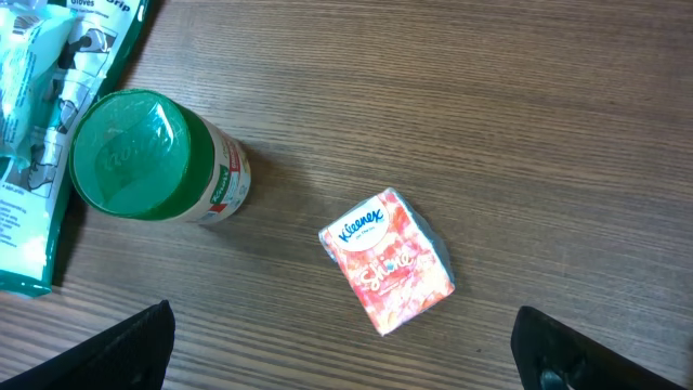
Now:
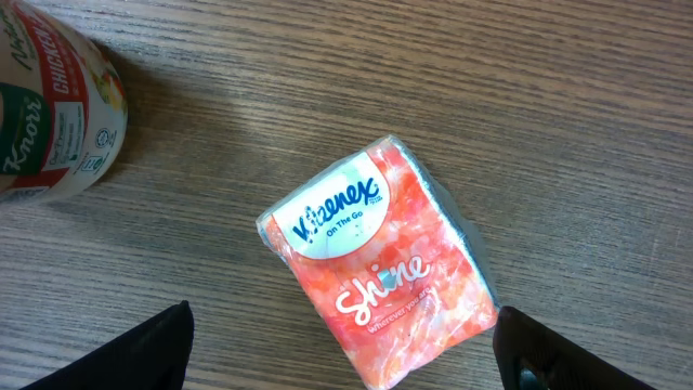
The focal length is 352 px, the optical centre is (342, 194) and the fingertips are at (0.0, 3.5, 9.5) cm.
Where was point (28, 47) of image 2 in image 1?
[226, 149]
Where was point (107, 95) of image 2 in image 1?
[246, 168]
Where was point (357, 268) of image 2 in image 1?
[372, 257]
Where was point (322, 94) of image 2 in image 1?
[355, 167]
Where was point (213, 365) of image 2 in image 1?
[287, 326]
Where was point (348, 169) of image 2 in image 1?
[367, 205]
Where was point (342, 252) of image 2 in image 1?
[364, 248]
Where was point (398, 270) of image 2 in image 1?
[395, 260]
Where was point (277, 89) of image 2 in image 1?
[330, 164]
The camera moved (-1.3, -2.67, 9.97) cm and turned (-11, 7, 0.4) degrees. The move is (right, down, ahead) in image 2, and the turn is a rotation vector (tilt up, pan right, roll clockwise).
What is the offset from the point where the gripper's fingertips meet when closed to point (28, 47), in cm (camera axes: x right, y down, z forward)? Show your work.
Match in image 1: (226, 149)
Lens distortion: small
Without the rotation = (226, 149) rotated by (11, -7, -0.4) degrees = (169, 74)
Parallax in x = 169 - 28 = 141 px
Pixels from centre = 169 - 342 = -173 px
Depth = (focal length × move right - pixels from centre × move ahead) / parallax = (352 × (-1.3) - (-173) × 9.97) / 141 = (-457.6 - (-1724.81)) / 141 = 1267.21 / 141 = 9.0 cm
Right of the camera = (x - centre x) × depth / focal length = (28 - 342) × 9.0 / 352 = -8.0 cm
Down from the camera = (y - centre y) × depth / focal length = (47 - 194) × 9.0 / 352 = -3.8 cm
Offset = (right, down, depth) - fingertips = (-8.0, -3.8, 9.0) - (0.0, 3.5, 9.5) = (-8.0, -7.3, -0.5) cm
Between the fingers? no
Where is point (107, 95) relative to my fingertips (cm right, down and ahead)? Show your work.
Match in image 1: (246, 168)
Lens distortion: small
Without the rotation = (246, 168) rotated by (11, -7, -0.4) degrees = (193, 96)
Parallax in x = 193 - 107 = 86 px
Pixels from centre = 193 - 342 = -149 px
Depth = (focal length × move right - pixels from centre × move ahead) / parallax = (352 × (-1.3) - (-149) × 9.97) / 86 = (-457.6 - (-1485.53)) / 86 = 1027.93 / 86 = 12.0 cm
Right of the camera = (x - centre x) × depth / focal length = (107 - 342) × 12.0 / 352 = -8.0 cm
Down from the camera = (y - centre y) × depth / focal length = (95 - 194) × 12.0 / 352 = -3.4 cm
Offset = (right, down, depth) - fingertips = (-8.0, -3.4, 12.0) - (0.0, 3.5, 9.5) = (-8.0, -6.9, 2.5) cm
Between the fingers? no
